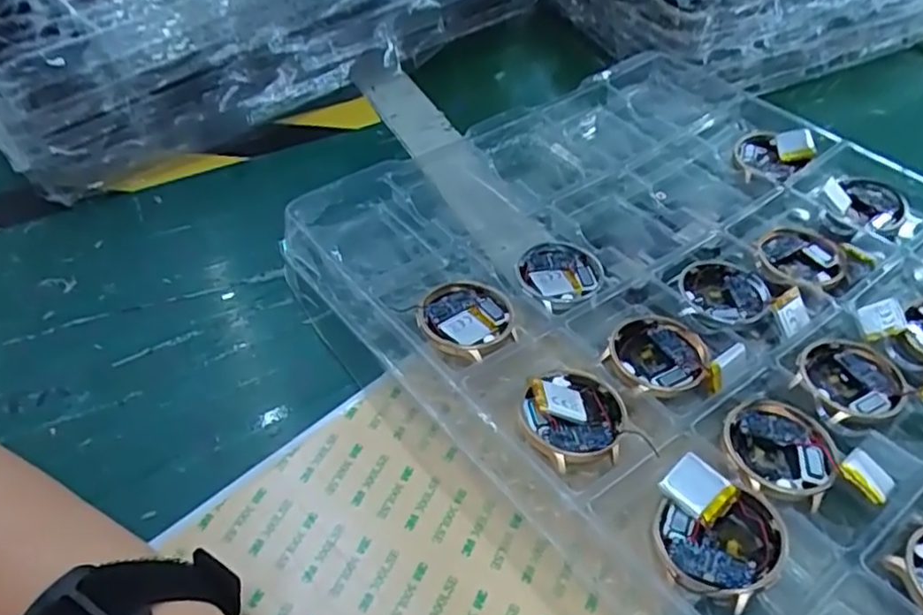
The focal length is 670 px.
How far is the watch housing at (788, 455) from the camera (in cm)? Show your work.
Opposite edges: (723, 427), (838, 471)
True size: about 5.0 cm
Size in the image = sqrt((838 - 723)^2 + (471 - 427)^2) = 123 px
Distance = focal length * true size / size in the image = 670 * 5.0 / 123 = 27.2 cm
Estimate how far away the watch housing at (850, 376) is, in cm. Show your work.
Opposite edges: (790, 383), (907, 383)
True size: about 5.2 cm
Size in the image = 907 - 790 = 117 px
Distance = focal length * true size / size in the image = 670 * 5.2 / 117 = 29.8 cm
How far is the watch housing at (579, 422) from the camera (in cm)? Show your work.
Opposite edges: (520, 422), (627, 422)
True size: about 4.4 cm
Size in the image = 627 - 520 = 107 px
Distance = focal length * true size / size in the image = 670 * 4.4 / 107 = 27.6 cm
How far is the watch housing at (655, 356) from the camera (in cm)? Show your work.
Opposite edges: (611, 334), (706, 376)
True size: about 4.7 cm
Size in the image = sqrt((706 - 611)^2 + (376 - 334)^2) = 104 px
Distance = focal length * true size / size in the image = 670 * 4.7 / 104 = 30.3 cm
